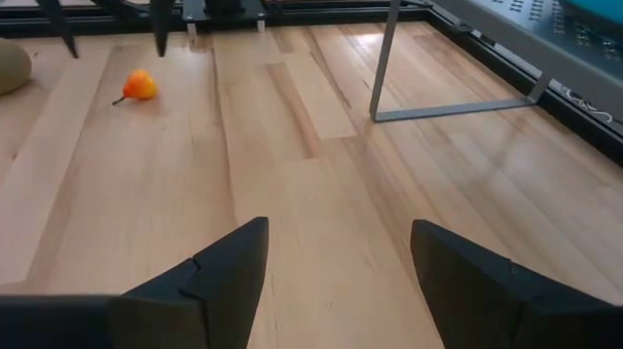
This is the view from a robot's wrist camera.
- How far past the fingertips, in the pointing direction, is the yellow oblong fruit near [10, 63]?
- 11.2 inches
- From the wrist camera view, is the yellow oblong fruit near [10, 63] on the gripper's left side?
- Yes
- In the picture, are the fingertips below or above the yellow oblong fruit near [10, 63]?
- Below
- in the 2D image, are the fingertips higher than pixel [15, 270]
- Yes
